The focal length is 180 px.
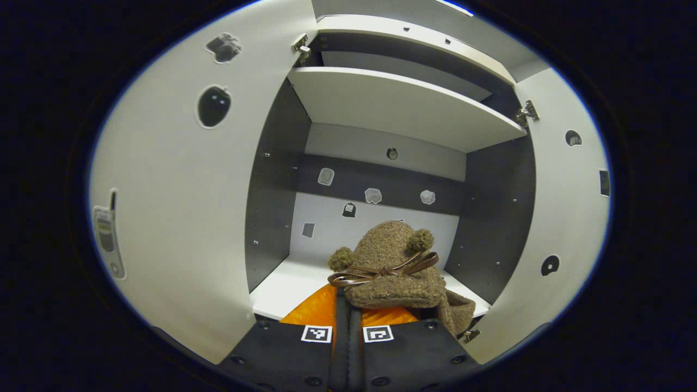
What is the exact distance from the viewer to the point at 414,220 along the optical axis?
1.570 feet

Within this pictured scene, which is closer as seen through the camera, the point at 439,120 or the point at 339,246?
the point at 439,120

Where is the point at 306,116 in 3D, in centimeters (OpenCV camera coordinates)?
(-10.8, -24.6, 40.7)

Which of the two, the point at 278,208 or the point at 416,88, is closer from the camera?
the point at 416,88

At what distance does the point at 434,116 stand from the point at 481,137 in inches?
6.16

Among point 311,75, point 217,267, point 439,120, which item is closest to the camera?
point 217,267

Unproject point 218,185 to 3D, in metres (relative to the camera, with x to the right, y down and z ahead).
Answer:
(-0.126, -0.014, 0.136)

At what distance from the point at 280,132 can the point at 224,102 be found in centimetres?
18.2

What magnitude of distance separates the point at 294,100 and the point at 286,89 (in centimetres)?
6.1

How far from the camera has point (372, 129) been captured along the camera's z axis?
0.454m

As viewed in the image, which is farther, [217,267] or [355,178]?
[355,178]

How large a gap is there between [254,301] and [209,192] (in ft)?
0.743

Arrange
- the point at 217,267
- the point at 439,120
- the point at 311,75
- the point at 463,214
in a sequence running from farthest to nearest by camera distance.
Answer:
1. the point at 463,214
2. the point at 439,120
3. the point at 311,75
4. the point at 217,267

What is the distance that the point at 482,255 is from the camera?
1.064 ft

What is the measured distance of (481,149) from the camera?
0.383m

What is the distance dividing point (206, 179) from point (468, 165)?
2.010 feet

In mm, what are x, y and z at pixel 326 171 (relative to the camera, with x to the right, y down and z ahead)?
(-57, -82, 462)

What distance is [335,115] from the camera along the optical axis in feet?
1.327

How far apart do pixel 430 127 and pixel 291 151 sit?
0.349 metres

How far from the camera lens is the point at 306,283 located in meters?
0.327

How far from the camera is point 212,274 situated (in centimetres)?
12.2

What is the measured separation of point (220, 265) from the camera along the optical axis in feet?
0.459

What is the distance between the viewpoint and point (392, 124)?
40.7 centimetres
